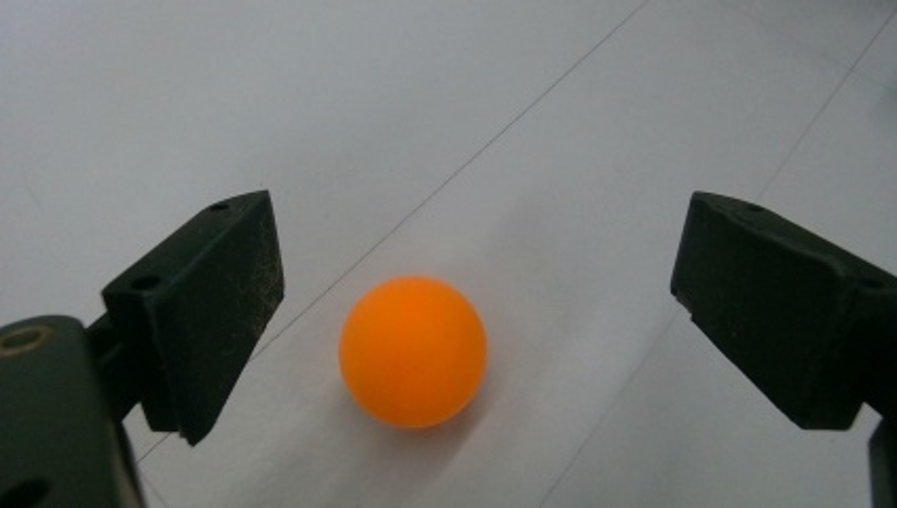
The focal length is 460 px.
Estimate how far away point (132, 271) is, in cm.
6.6
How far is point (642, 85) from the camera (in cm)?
19.9
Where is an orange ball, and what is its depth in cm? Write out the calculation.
Position in the image: (413, 352)
Opposite edges: (413, 276), (413, 428)
Size in pixels = 428 - 276 = 152 px
Actual size ≈ 3.8 cm
Distance = focal length * actual size / size in pixels = 460 * 3.8 / 152 = 11.5 cm
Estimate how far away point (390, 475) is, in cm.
13.0
